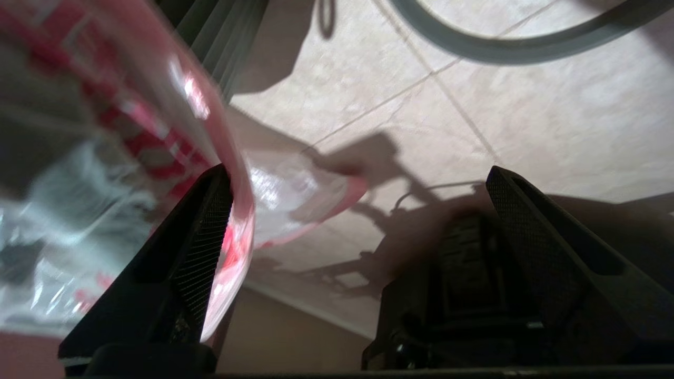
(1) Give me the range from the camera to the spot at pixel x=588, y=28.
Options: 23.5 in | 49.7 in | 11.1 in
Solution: 11.1 in
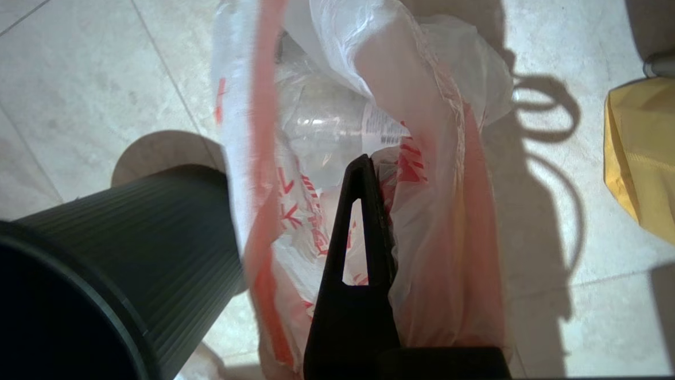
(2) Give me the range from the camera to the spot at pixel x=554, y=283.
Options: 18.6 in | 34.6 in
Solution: 18.6 in
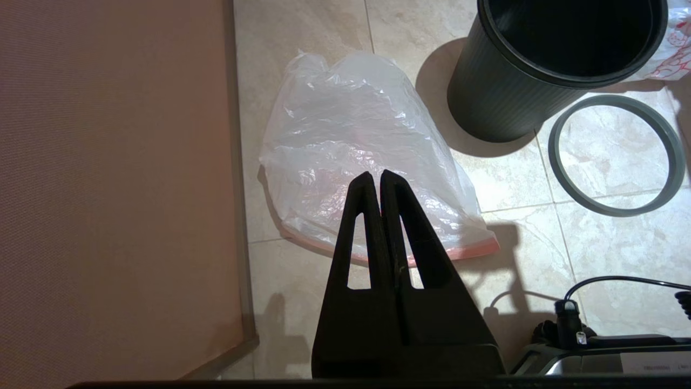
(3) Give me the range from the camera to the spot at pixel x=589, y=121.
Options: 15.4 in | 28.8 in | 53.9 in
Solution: 28.8 in
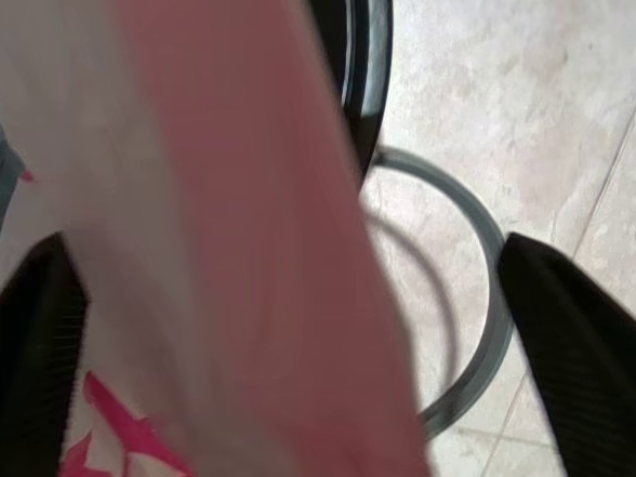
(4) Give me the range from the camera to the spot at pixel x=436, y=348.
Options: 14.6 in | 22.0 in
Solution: 22.0 in
